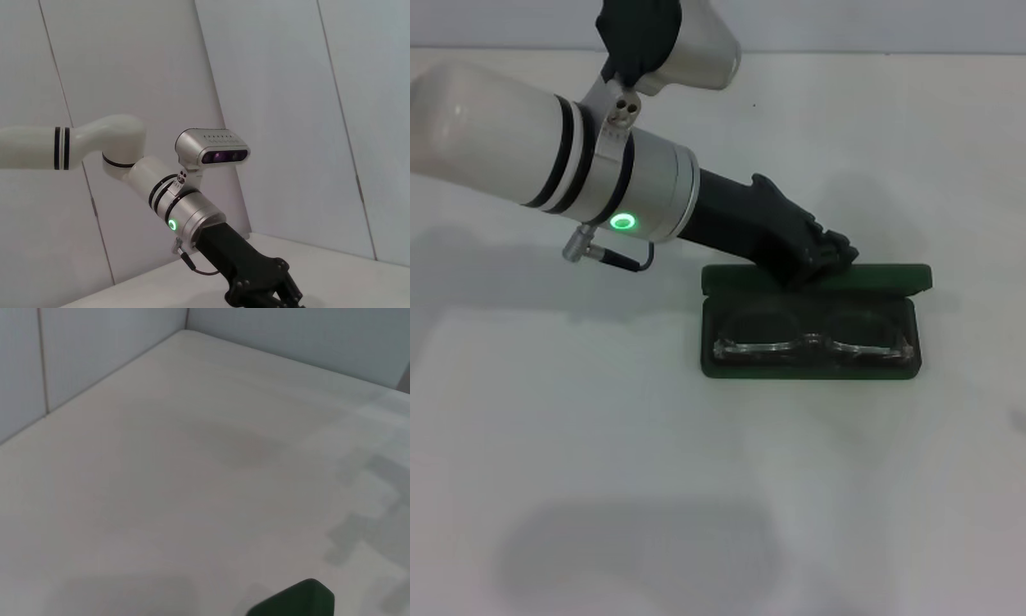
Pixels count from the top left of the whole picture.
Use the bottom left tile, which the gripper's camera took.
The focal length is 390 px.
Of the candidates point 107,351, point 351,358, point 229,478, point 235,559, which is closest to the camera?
point 235,559

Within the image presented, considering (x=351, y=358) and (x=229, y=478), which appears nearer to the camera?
(x=229, y=478)

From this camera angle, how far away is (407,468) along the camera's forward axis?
0.466m

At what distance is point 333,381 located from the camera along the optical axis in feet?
2.057

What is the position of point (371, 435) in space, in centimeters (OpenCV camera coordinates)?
(22.2, -3.6, 51.3)

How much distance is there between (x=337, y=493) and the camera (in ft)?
1.349

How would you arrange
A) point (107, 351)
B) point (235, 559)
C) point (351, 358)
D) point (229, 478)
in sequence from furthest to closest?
point (351, 358), point (107, 351), point (229, 478), point (235, 559)

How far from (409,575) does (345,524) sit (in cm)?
6.8

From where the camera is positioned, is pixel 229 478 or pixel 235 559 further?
pixel 229 478

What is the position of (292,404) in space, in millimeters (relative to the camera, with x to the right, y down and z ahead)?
(128, -83, 549)

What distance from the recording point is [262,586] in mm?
304

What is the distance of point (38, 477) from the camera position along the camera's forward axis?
1.170 feet

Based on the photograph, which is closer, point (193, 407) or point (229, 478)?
point (229, 478)

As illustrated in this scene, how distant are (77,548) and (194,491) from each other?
0.121m

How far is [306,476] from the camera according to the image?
0.424 meters

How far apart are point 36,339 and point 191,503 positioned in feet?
0.701

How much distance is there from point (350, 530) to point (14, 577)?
28.8cm

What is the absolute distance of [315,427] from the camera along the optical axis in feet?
1.668

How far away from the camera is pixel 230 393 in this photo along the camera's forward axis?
545mm

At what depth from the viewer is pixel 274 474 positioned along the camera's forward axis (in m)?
0.418

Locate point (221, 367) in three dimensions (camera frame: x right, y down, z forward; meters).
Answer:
(0.031, -0.148, 0.602)

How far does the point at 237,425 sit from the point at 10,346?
0.848 ft

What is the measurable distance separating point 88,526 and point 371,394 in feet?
1.591
